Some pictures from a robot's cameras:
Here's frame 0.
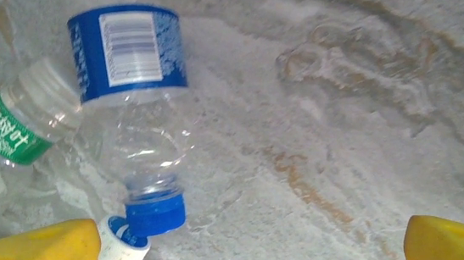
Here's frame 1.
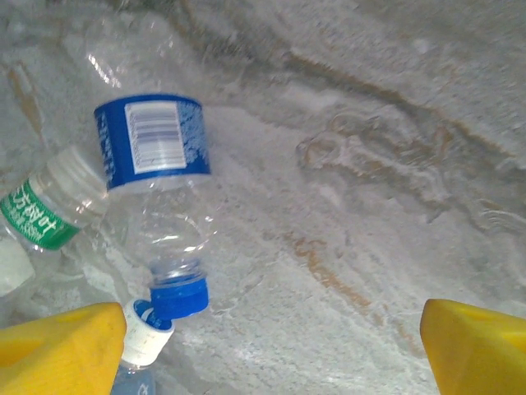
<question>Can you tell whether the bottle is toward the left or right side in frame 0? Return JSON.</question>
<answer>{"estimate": "left"}</answer>
